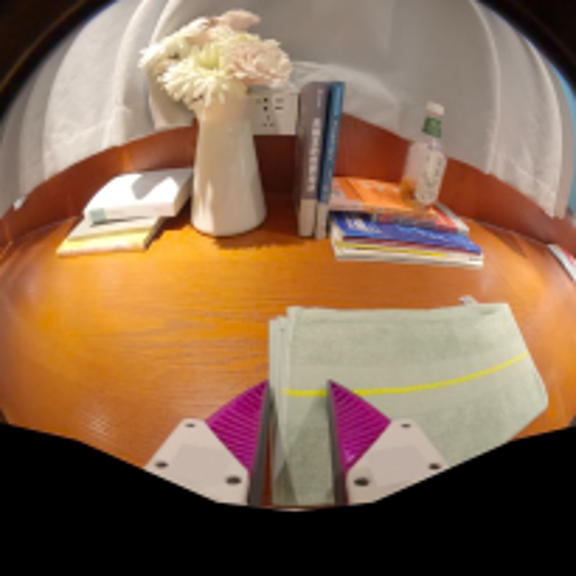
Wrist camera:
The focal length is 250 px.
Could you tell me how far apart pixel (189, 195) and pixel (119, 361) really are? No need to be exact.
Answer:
34 centimetres
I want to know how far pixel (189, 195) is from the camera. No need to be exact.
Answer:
43 centimetres
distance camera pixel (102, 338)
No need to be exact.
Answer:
22 centimetres
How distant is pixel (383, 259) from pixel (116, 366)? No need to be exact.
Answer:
37 centimetres
